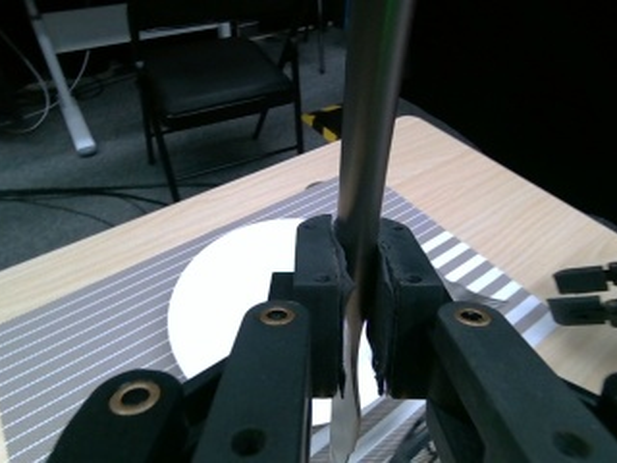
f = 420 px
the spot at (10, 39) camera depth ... 178.2 centimetres
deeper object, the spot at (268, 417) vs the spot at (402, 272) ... The spot at (402, 272)
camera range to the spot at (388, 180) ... 55.2 centimetres
